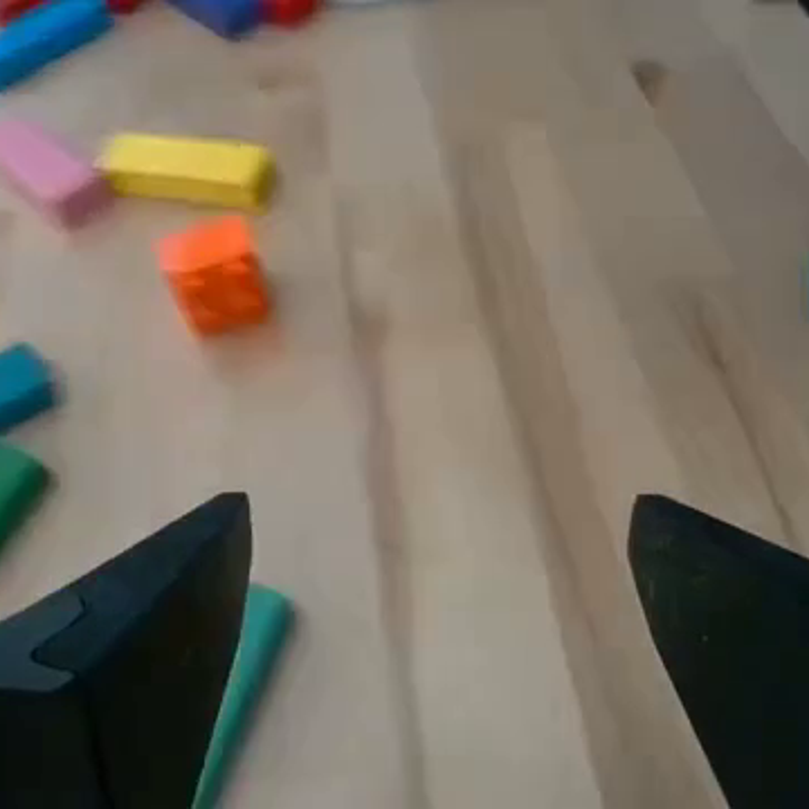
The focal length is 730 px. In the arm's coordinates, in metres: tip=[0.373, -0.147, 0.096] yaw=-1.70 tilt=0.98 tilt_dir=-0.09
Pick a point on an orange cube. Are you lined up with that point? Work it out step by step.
Orange cube: at (214, 270)
Spot straight below the gripper: (436, 709)
Error right in the picture ≈ -0.068 m
Error up in the picture ≈ 0.135 m
Picture right, in the arm's axes = (cos(yaw), sin(yaw)) = (cos(-1.70), sin(-1.70)) = (-0.129, -0.992)
Picture up, in the arm's axes = (-sin(yaw), cos(yaw)) = (0.992, -0.129)
Move = error right * picture right + error up * picture up = -0.068 * (-0.129, -0.992) + 0.135 * (0.992, -0.129) = (0.143, 0.050) m
New position = tip + move = (0.373, -0.147) + (0.143, 0.050) = (0.516, -0.097) m
Distance to move = sqrt(0.143^2 + 0.050^2) = 0.151 m
Lined up (within 0.02 m)? 0.151 >= 0.02, so no
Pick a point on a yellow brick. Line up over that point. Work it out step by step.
Yellow brick: at (189, 162)
Spot straight below the gripper: (436, 709)
Error right in the picture ≈ -0.090 m
Error up in the picture ≈ 0.213 m
Picture right, in the arm's axes = (cos(yaw), sin(yaw)) = (cos(-1.70), sin(-1.70)) = (-0.129, -0.992)
Picture up, in the arm's axes = (-sin(yaw), cos(yaw)) = (0.992, -0.129)
Move = error right * picture right + error up * picture up = -0.090 * (-0.129, -0.992) + 0.213 * (0.992, -0.129) = (0.223, 0.062) m
New position = tip + move = (0.373, -0.147) + (0.223, 0.062) = (0.596, -0.085) m
Distance to move = sqrt(0.223^2 + 0.062^2) = 0.231 m
Lined up before moving (within 0.02 m)? 0.231 >= 0.02, so no
